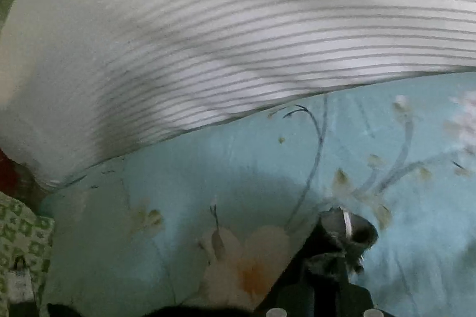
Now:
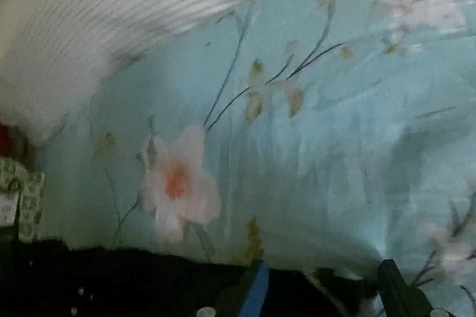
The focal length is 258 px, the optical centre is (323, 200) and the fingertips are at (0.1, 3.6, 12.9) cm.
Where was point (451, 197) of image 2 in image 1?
out of view
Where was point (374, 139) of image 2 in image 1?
[449, 250]
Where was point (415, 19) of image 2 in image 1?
out of view
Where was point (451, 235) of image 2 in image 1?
out of view
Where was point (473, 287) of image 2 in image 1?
out of view
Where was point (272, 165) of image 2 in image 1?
[363, 272]
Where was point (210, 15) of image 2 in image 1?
[269, 101]
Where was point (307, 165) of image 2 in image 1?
[396, 272]
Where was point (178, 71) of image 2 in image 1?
[243, 161]
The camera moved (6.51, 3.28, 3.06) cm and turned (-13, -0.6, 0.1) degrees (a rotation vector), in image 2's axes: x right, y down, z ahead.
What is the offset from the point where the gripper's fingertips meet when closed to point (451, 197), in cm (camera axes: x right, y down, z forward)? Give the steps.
Match in image 1: out of view, so can't triangulate
Depth ≈ 12.2 cm
Right of the camera ≈ 6.6 cm
Down from the camera ≈ -0.2 cm
From the fingertips = (right, down, depth) - fingertips = (6.6, -0.2, 12.2) - (0.1, 3.6, 12.9) = (6.5, -3.8, -0.7) cm
If I closed now, would that point be between the fingertips? no
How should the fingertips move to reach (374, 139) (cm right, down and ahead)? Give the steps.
Match in image 1: (449, 250)
Lens distortion: too large to triangulate
Depth ≈ 13.8 cm
Right of the camera ≈ 2.8 cm
Down from the camera ≈ -3.4 cm
From the fingertips = (right, down, depth) - fingertips = (2.8, -3.4, 13.8) - (0.1, 3.6, 12.9) = (2.7, -7.0, 0.9) cm
If I closed now, would that point be between the fingertips? no
